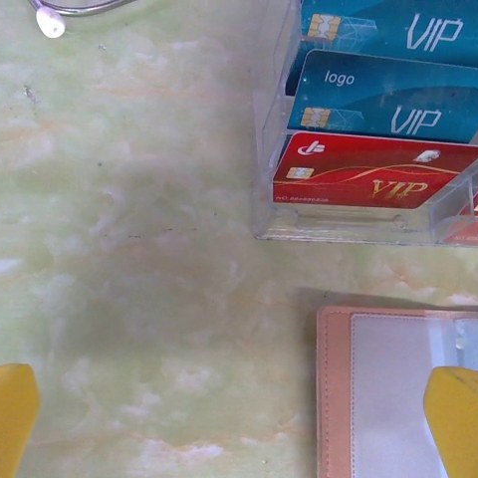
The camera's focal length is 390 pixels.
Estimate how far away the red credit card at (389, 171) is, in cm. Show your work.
Actual size ≈ 8.5 cm
Endpoints: (277, 167), (458, 175)
Size in the image = sqrt((458 - 277)^2 + (175 - 167)^2) = 181 px
Depth = focal length * actual size / size in the image = 390 * 8.5 / 181 = 18.3 cm
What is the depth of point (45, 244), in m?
0.179
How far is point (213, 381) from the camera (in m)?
0.177
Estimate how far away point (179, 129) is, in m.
0.203
